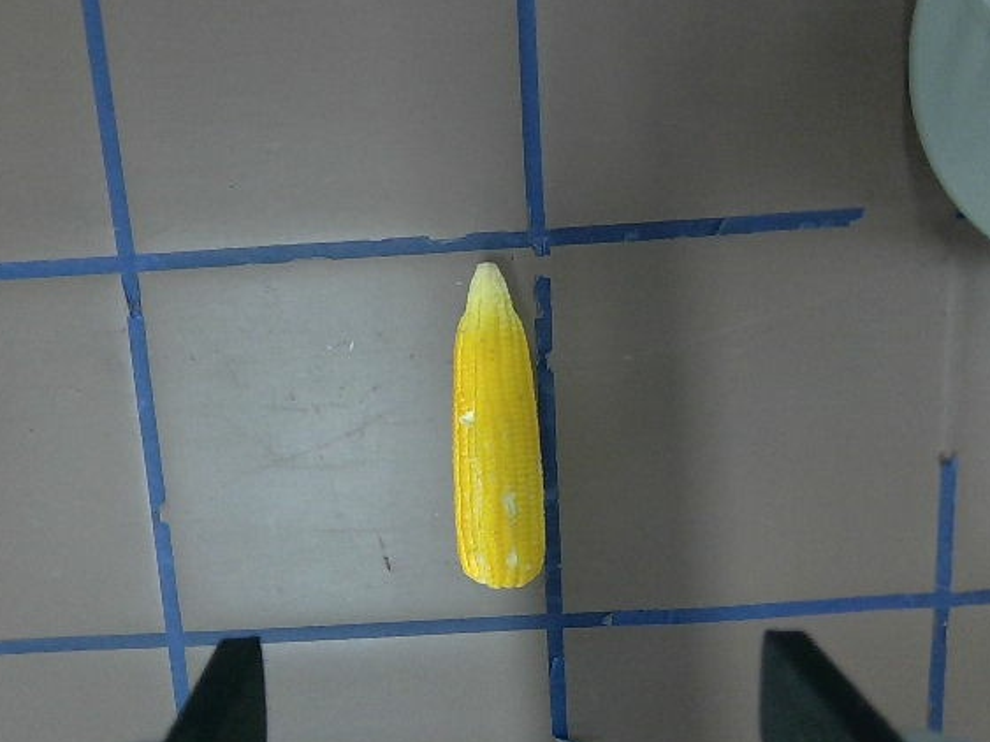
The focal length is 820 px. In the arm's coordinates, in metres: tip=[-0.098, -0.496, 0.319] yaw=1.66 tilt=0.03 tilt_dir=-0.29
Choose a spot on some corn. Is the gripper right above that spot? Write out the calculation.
Corn: pixel (498, 472)
Going straight down, the gripper lands at: (474, 396)
Error right in the picture ≈ 0.012 m
Error up in the picture ≈ -0.042 m
Picture right, in the arm's axes = (cos(yaw), sin(yaw)) = (cos(1.66), sin(1.66)) = (-0.089, 0.996)
Picture up, in the arm's axes = (-sin(yaw), cos(yaw)) = (-0.996, -0.089)
Move = error right · picture right + error up · picture up = 0.012 · (-0.089, 0.996) + (-0.042) · (-0.996, -0.089) = (0.041, 0.016) m
New position = tip + move = (-0.098, -0.496) + (0.041, 0.016) = (-0.057, -0.480) m
Length of the move = √(0.041² + 0.016²) = 0.044 m
Lined up (within 0.02 m)? 0.044 ≥ 0.02, so no
